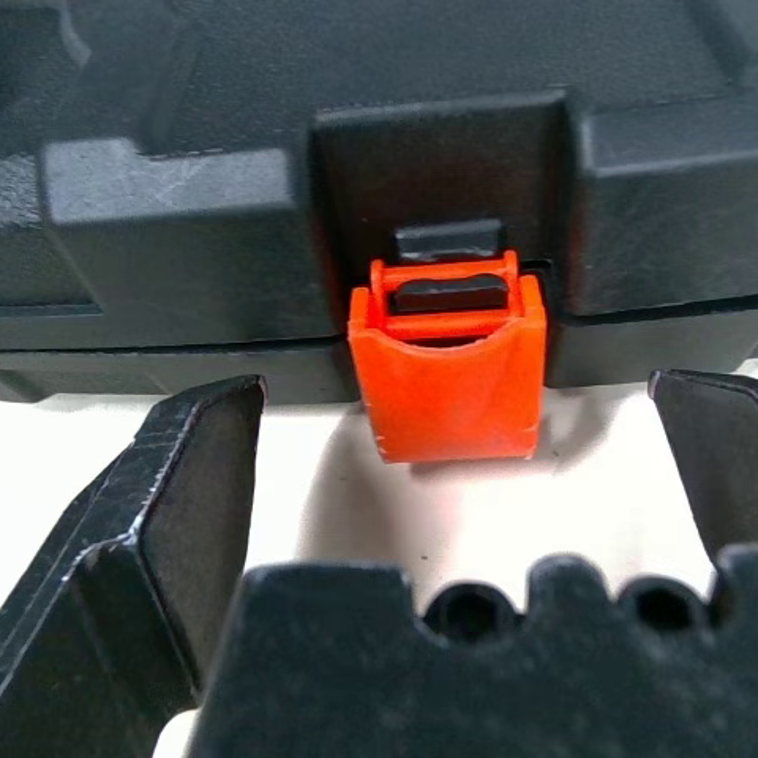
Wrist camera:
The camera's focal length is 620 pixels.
true width of the latch at [447, 365]	0.028 metres
the latch at [447, 365] depth	0.086 metres
